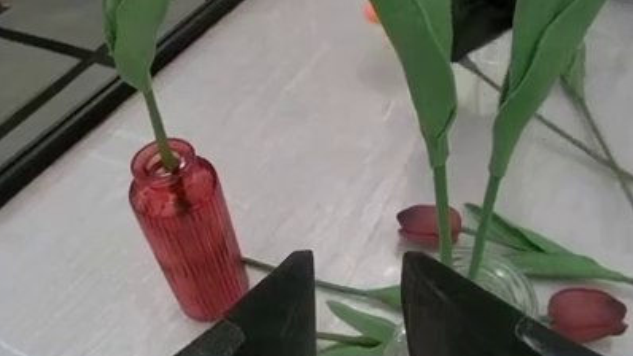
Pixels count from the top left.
distance from camera to the point at 592,183, in cm? Roughly is fine.
=> 42 cm
What distance separates the point at 563,81 from the point at 592,183, in cm? Roughly is fine.
=> 13 cm
How much distance lies between the point at 31,77 and the point at 379,296, point to point, in cm? Roughly is fine.
=> 217 cm
Between the point at 26,162 and the point at 31,77, which is further from where the shot was taken?
=> the point at 31,77
depth from camera for the point at 379,296
I need it in cm. Roughly is fine.
=> 36 cm
What's the z-distance of the point at 563,81 from the camera, in cm? Roughly is fine.
=> 51 cm
